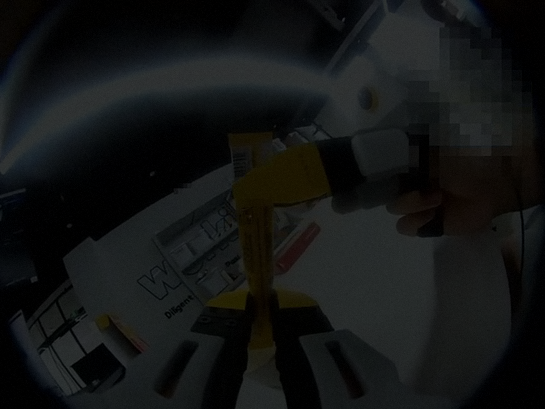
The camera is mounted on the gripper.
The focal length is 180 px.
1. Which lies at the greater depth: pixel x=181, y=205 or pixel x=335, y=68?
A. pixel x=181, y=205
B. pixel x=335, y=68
B.
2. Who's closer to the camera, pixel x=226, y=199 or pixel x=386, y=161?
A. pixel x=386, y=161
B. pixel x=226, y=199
A.
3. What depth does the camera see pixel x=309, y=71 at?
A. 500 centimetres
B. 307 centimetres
B.
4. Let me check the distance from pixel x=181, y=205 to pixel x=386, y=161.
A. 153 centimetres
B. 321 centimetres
B.
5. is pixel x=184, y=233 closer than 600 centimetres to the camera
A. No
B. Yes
B.
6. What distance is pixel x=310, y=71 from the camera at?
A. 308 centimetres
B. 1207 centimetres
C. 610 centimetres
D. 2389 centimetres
A.
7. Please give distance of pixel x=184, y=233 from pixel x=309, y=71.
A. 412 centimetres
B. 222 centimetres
A.
